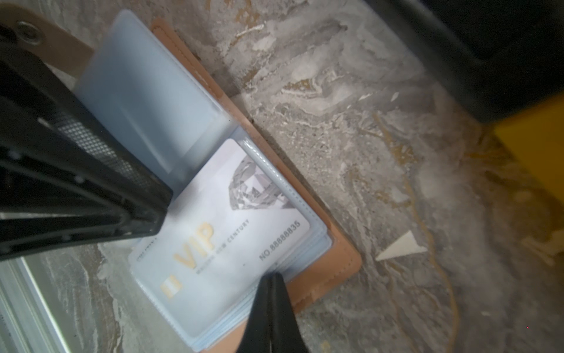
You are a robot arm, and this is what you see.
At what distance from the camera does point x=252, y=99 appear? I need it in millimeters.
Approximately 103 millimeters.
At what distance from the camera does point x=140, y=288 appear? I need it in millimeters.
Approximately 129 millimeters.
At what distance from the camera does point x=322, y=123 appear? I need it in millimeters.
Approximately 94 millimeters.
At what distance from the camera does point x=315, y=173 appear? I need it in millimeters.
Approximately 96 millimeters.
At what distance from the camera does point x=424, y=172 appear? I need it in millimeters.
Approximately 84 millimeters.
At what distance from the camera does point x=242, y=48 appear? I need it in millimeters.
Approximately 104 millimeters.
